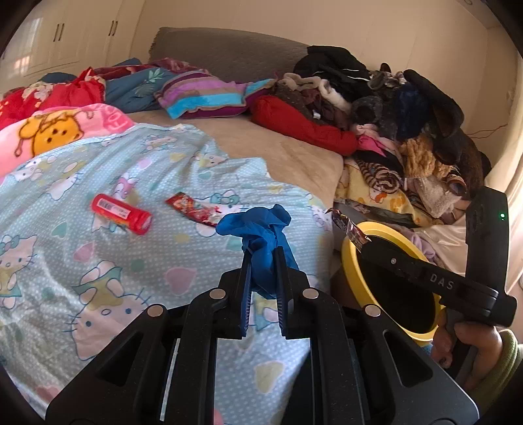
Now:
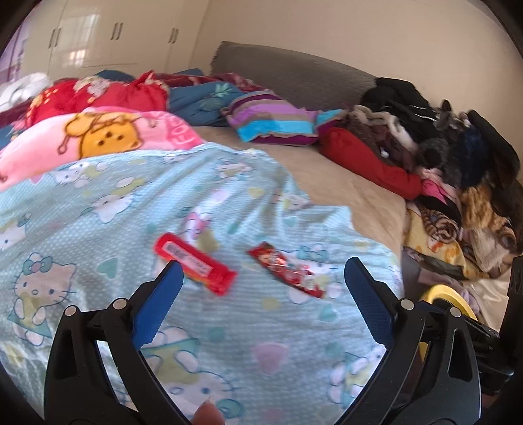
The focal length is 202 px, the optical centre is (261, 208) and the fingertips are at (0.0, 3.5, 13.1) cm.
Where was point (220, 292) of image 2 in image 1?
[139, 231]
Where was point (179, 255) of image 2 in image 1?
[107, 207]
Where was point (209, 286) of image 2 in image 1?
[130, 226]
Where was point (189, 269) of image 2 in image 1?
[114, 215]
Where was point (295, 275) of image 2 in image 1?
[204, 213]
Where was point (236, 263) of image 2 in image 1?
[154, 209]
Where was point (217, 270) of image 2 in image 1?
[134, 212]
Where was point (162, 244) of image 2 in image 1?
[96, 201]
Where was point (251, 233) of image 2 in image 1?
[169, 188]
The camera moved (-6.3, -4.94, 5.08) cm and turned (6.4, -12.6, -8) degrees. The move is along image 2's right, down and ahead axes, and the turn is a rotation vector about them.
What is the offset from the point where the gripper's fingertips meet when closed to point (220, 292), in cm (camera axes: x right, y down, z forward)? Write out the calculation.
Same point in image 1: (139, 231)
Lens distortion: too large to triangulate
Estimated depth ≈ 18.6 cm
Right of the camera ≈ -4.1 cm
Down from the camera ≈ 8.3 cm
Offset = (right, down, depth) − fingertips = (-4.1, 8.3, 18.6) − (0.0, 3.5, 13.1) = (-4.1, 4.8, 5.5) cm
Between the fingers? no
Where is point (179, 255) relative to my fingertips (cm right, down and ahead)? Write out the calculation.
Same point in image 1: (107, 207)
Lens distortion: too large to triangulate
Estimated depth ≈ 19.3 cm
Right of the camera ≈ -8.5 cm
Down from the camera ≈ 4.9 cm
Offset = (right, down, depth) − fingertips = (-8.5, 4.9, 19.3) − (0.0, 3.5, 13.1) = (-8.5, 1.4, 6.2) cm
Between the fingers? no
